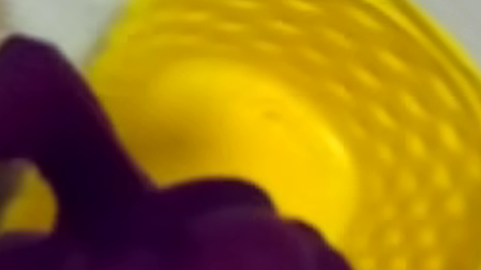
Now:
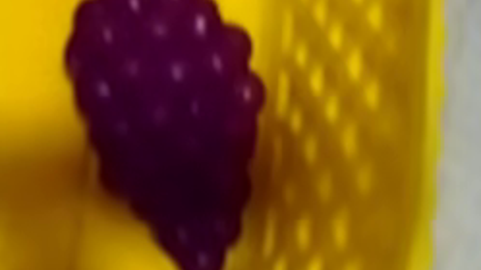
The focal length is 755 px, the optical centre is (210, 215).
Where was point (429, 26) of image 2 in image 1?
out of view
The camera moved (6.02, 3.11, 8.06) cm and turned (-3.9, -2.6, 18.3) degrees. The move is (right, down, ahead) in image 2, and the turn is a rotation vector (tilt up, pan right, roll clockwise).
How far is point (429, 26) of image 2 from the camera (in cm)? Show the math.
Same point in image 1: out of view, so can't triangulate
Depth: about 20.3 cm
